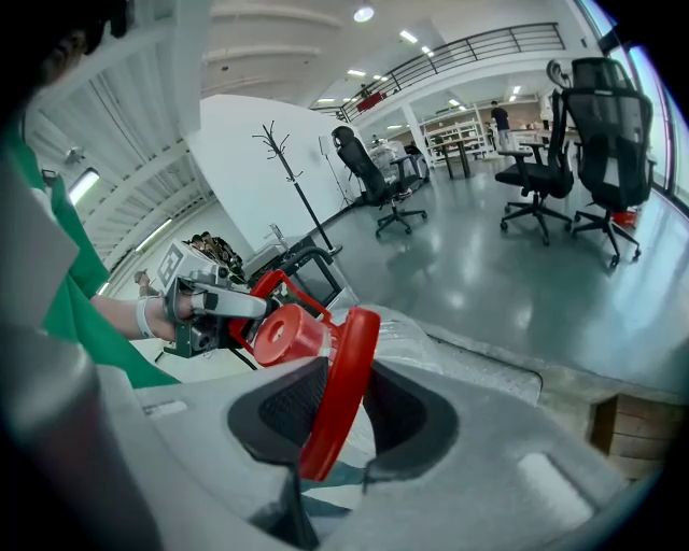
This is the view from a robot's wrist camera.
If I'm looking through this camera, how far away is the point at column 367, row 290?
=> 120.8 centimetres
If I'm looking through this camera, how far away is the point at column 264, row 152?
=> 200.7 centimetres
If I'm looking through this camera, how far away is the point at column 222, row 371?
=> 153.8 centimetres
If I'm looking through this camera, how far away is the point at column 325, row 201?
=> 329.2 centimetres
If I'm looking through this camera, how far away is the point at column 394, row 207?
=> 172.3 centimetres
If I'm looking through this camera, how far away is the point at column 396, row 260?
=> 132.8 centimetres
